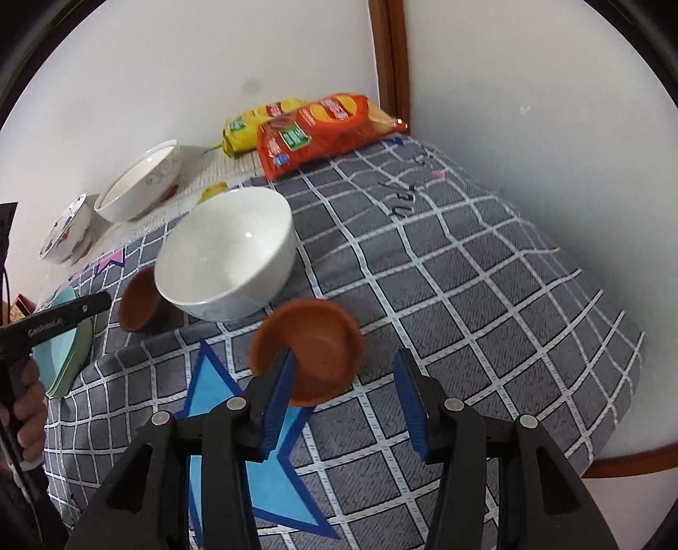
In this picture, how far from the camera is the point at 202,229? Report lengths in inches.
Maybe 8.4 inches.
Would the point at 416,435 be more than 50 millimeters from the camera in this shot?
Yes
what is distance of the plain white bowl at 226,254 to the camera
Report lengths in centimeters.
Estimated at 22.3 centimeters.
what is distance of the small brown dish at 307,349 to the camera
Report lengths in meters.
0.169 meters.
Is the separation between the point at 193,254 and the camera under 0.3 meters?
Yes
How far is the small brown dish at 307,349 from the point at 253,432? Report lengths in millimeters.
About 105 millimeters.
